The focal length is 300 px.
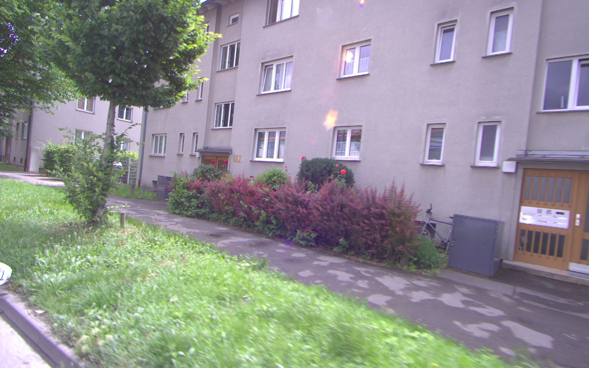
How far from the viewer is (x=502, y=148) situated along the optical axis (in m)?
7.07

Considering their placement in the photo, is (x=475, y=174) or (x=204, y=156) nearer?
(x=475, y=174)

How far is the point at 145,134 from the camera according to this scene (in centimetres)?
1791

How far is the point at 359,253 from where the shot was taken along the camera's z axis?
6.43 metres

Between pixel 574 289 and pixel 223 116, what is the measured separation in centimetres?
1315

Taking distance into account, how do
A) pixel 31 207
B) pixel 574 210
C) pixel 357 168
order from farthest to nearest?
1. pixel 357 168
2. pixel 31 207
3. pixel 574 210

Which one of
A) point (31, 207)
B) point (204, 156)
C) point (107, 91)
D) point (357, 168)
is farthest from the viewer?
point (204, 156)

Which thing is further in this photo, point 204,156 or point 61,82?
point 61,82

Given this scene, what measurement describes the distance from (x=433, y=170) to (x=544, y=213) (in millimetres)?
2476

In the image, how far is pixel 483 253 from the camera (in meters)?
5.80

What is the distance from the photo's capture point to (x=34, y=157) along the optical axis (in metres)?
21.3

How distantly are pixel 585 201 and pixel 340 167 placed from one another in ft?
17.2

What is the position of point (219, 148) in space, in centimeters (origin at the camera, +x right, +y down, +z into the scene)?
(-352, -193, 1392)

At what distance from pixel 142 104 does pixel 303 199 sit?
3788 mm

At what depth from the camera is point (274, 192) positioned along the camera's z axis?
28.5 ft

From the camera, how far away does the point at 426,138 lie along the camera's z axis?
8181 millimetres

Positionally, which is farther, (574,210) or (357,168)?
(357,168)

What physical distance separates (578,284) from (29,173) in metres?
28.4

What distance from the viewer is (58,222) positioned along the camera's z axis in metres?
5.47

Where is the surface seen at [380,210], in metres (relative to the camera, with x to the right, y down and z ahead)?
(1.62, 0.33, 5.78)

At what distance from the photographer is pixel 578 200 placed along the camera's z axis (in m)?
6.31

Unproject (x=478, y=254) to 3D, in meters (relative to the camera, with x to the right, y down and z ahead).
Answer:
(3.52, 1.16, 5.84)

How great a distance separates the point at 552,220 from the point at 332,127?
20.2 feet
